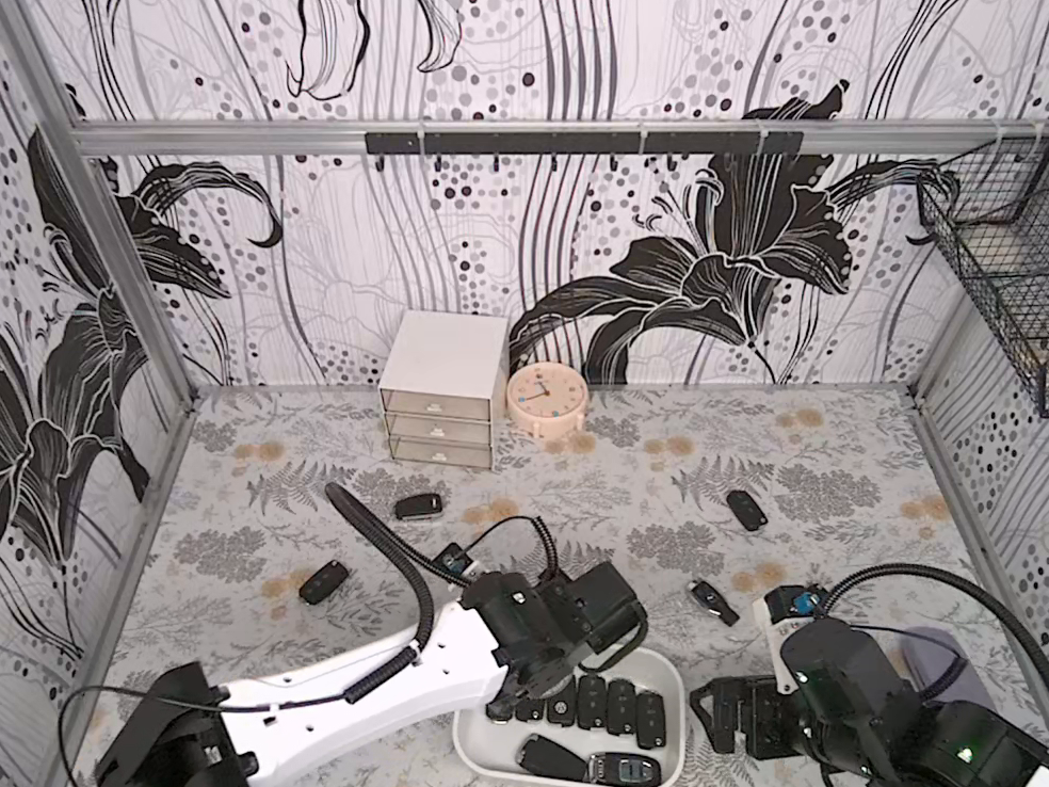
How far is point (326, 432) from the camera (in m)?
1.180
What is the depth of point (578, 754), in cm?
86.2
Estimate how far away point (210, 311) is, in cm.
115.4
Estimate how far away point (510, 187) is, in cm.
101.3
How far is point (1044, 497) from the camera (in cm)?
101.0
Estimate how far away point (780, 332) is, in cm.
120.6
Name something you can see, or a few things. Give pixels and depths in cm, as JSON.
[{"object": "silver edged smart key", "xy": [617, 768], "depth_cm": 84.5}, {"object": "black key", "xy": [545, 758], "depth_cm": 86.0}, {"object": "pink round alarm clock", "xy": [543, 401], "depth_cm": 118.6}, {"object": "white mini drawer cabinet", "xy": [441, 381], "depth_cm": 105.0}]
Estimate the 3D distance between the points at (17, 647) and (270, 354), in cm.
53.6
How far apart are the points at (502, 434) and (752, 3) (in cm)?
62.9
